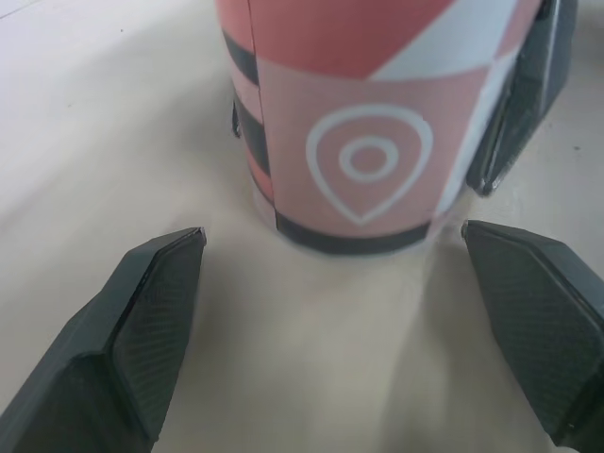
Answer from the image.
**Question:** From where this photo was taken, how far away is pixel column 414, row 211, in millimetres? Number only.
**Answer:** 90

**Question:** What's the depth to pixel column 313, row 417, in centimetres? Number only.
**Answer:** 8.2

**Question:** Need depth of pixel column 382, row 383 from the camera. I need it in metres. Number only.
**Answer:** 0.085

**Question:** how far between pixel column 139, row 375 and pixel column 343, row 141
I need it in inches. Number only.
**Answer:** 2.2

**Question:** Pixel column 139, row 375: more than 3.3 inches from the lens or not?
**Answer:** no

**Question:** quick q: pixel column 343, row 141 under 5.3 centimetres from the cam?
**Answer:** no

